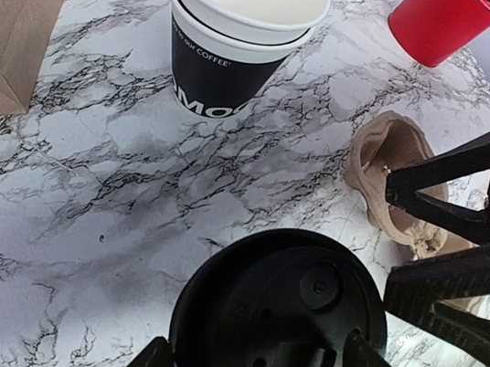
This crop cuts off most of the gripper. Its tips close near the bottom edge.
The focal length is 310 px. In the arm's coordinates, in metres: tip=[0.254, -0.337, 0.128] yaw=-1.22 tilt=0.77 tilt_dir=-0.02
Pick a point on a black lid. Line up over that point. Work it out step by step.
Black lid: pixel (263, 318)
Where the gripper would land: (257, 351)
Gap right in the picture: about 0.002 m
Gap up in the picture: about 0.012 m
Picture right, in the arm's axes = (cos(yaw), sin(yaw)) = (cos(-1.22), sin(-1.22)) = (0.344, -0.939)
Picture up, in the arm's axes = (-sin(yaw), cos(yaw)) = (0.939, 0.344)
Move = gap right * picture right + gap up * picture up = 0.002 * (0.344, -0.939) + 0.012 * (0.939, 0.344) = (0.012, 0.002) m
Target = tip + move = (0.254, -0.337) + (0.012, 0.002) = (0.266, -0.335) m
Length of the move = sqrt(0.012^2 + 0.002^2) = 0.012 m
Lined up before the move (within 0.02 m)? 0.012 < 0.02, so yes
